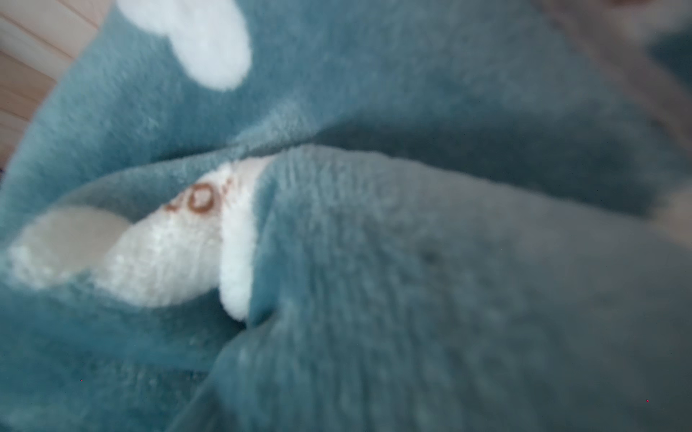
depth of the surface at (210, 43) ... 0.075 metres
depth of the surface at (230, 34) ... 0.073 metres
depth of the surface at (149, 106) ... 0.084 metres
depth of the surface at (375, 343) ... 0.056 metres
depth of the surface at (234, 102) ... 0.082 metres
depth of the surface at (176, 32) ... 0.074 metres
